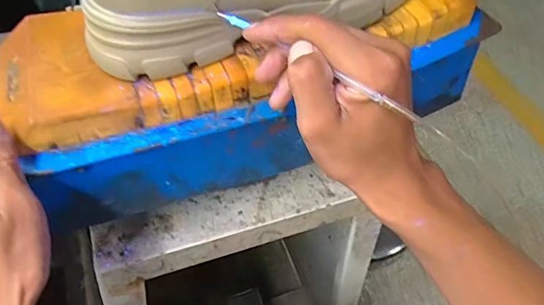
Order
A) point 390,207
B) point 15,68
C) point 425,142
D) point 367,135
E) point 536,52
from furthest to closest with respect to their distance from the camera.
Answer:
point 536,52 > point 425,142 > point 15,68 > point 390,207 > point 367,135

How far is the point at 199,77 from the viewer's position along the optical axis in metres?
0.31

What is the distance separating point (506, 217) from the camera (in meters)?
1.26

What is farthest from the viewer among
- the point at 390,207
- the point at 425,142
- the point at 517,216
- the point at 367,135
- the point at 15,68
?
the point at 425,142

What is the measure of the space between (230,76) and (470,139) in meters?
1.32

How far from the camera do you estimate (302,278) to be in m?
1.09

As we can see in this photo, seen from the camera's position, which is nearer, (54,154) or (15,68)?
(54,154)

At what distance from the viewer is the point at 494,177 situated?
4.455 ft

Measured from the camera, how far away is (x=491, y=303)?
27.5 centimetres

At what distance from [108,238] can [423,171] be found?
0.912 ft

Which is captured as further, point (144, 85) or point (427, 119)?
point (427, 119)

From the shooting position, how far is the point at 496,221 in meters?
1.27

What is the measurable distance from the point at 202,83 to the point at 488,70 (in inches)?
58.46

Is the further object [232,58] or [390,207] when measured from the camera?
[232,58]

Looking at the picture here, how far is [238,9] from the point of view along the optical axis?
0.975ft

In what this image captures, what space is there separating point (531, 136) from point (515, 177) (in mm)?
208

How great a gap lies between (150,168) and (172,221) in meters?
0.10

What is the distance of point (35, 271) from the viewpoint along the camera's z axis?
0.25 meters

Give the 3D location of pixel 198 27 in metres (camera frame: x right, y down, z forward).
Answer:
(-0.050, -0.085, 0.293)

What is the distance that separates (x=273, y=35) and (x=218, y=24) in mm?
53

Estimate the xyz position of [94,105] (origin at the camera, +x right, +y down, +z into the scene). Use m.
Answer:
(-0.119, -0.032, 0.287)

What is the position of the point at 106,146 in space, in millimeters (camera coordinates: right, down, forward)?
(-113, -4, 294)

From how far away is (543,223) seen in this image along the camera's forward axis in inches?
49.16
